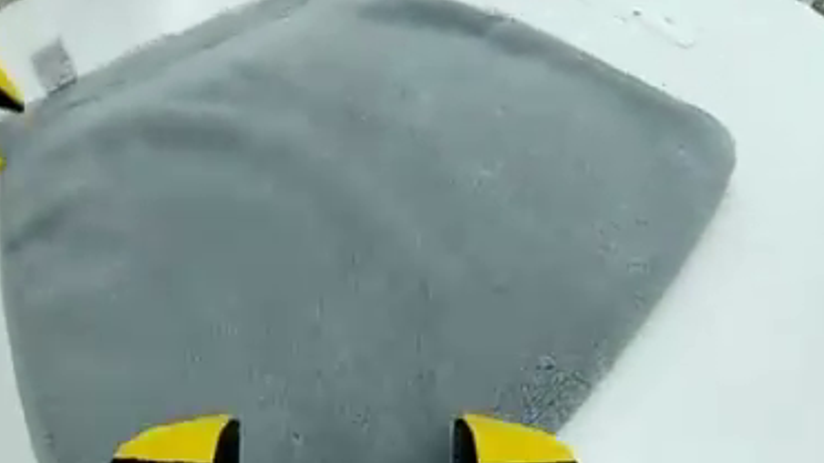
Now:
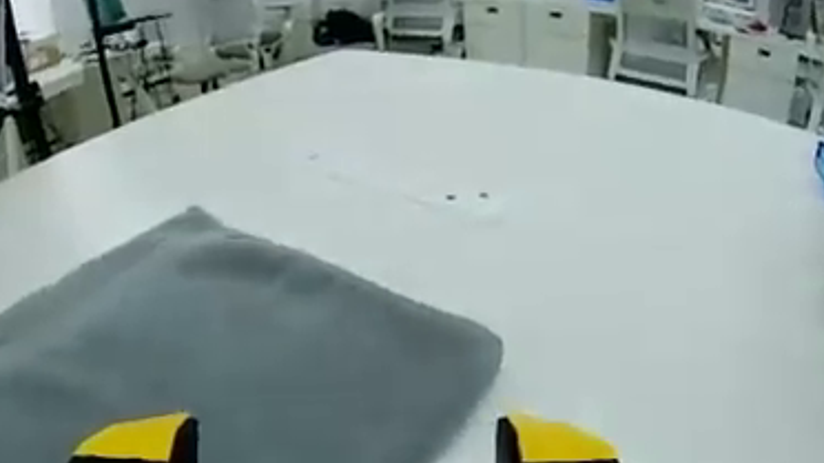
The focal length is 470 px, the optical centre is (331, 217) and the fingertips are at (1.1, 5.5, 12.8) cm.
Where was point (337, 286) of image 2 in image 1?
[555, 53]
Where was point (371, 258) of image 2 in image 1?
[580, 38]
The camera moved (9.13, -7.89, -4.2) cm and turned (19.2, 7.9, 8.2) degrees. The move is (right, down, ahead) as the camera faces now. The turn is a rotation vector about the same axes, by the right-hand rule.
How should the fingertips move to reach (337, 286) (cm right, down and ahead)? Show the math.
Same point in image 1: (555, 53)
Lens distortion: too large to triangulate
Depth ~ 36.0 cm
Right of the camera = (x - centre x) * depth / focal length = (337 - 331) * 36.0 / 470 = 0.5 cm
Down from the camera = (y - centre y) * depth / focal length = (286 - 217) * 36.0 / 470 = 5.3 cm
From the fingertips = (right, down, depth) - fingertips = (0.5, 5.3, 36.0) - (1.1, 5.5, 12.8) = (-0.6, -0.2, 23.2) cm
Would the fingertips close on that exact spot? no
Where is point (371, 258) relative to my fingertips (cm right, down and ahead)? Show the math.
Same point in image 1: (580, 38)
Lens distortion: too large to triangulate
Depth ~ 38.8 cm
Right of the camera = (x - centre x) * depth / focal length = (371 - 331) * 38.8 / 470 = 3.3 cm
Down from the camera = (y - centre y) * depth / focal length = (258 - 217) * 38.8 / 470 = 3.4 cm
From the fingertips = (right, down, depth) - fingertips = (3.3, 3.4, 38.8) - (1.1, 5.5, 12.8) = (2.2, -2.1, 26.0) cm
Would the fingertips close on that exact spot? no
